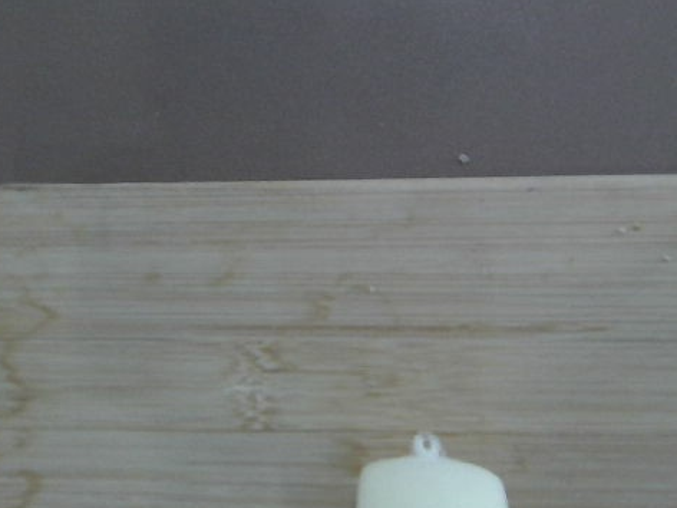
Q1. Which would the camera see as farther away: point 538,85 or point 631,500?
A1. point 538,85

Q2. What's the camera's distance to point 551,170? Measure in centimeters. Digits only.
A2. 18.5

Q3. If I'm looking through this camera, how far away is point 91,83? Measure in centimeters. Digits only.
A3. 20.2

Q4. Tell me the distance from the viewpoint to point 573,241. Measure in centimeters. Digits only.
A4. 16.6

